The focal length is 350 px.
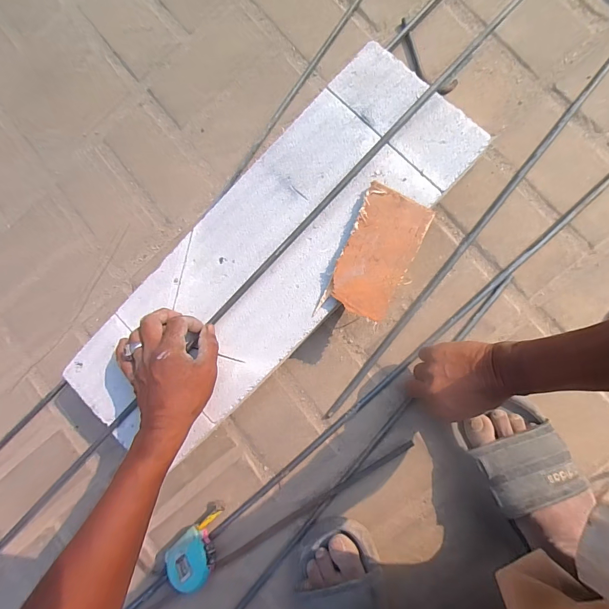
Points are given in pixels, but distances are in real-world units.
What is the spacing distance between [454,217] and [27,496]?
0.788 m

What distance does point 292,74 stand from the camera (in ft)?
1.722

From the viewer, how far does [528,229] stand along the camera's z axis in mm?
483

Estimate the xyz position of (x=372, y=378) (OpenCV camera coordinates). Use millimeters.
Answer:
(96, 104, 503)

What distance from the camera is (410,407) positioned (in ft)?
1.611

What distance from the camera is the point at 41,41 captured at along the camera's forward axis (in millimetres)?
556

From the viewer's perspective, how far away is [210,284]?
0.459 metres

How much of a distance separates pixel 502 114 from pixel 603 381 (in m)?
0.379

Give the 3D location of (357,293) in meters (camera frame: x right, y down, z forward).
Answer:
(0.064, -0.013, 0.426)

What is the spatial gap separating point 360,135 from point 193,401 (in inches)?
14.63

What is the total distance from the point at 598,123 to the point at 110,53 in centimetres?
71.4

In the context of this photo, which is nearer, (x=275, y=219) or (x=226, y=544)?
(x=275, y=219)

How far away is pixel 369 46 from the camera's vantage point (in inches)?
17.28

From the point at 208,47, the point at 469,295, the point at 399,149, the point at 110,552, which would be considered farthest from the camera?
the point at 208,47

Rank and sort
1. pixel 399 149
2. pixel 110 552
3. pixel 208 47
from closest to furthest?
pixel 110 552, pixel 399 149, pixel 208 47

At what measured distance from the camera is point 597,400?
462mm

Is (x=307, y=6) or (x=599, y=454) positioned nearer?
(x=599, y=454)

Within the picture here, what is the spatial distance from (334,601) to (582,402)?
406mm

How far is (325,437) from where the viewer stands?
50.8cm

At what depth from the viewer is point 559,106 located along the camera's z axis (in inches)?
18.82

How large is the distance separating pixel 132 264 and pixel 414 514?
55.1cm

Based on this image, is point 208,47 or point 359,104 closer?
point 359,104

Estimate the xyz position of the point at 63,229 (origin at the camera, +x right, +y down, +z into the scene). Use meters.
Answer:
(-0.377, -0.117, 0.555)
